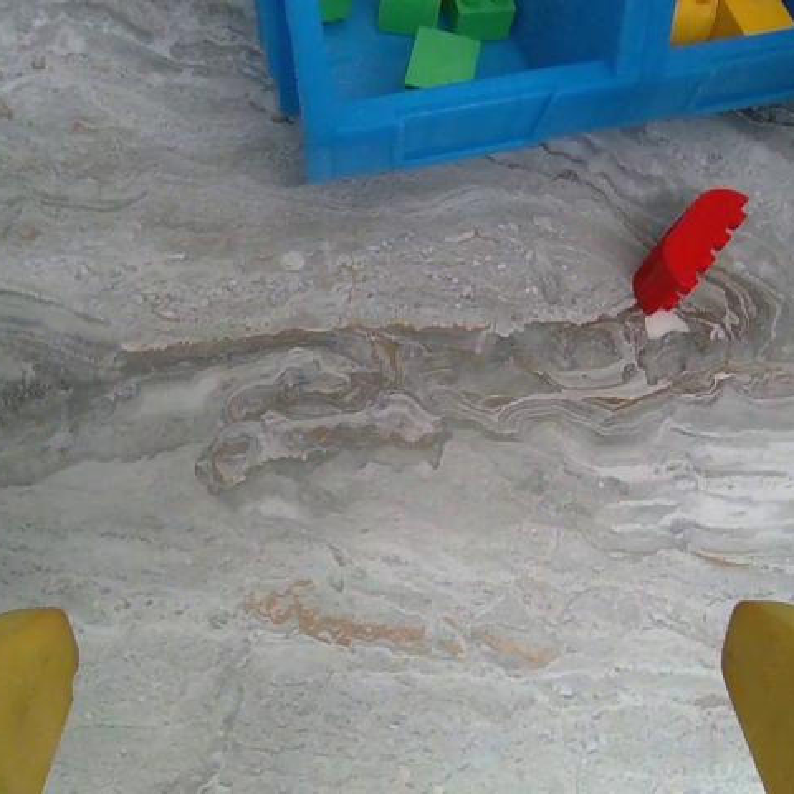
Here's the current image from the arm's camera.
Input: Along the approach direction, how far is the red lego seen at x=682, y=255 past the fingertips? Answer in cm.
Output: 22.0 centimetres.
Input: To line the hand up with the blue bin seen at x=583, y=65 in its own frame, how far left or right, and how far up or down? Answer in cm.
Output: 8.2 centimetres to the right; 8.2 centimetres up.
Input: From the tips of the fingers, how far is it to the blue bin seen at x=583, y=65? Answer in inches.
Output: 10.8 inches.
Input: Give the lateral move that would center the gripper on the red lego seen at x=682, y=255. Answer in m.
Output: 0.128 metres to the right.
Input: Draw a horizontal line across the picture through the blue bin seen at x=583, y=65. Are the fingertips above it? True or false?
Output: False.
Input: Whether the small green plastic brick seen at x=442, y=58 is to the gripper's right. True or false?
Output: True.
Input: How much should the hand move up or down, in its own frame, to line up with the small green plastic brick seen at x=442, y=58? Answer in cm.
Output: 8.5 centimetres up.
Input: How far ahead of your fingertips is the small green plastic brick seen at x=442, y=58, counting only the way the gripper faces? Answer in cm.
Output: 27.9 centimetres.
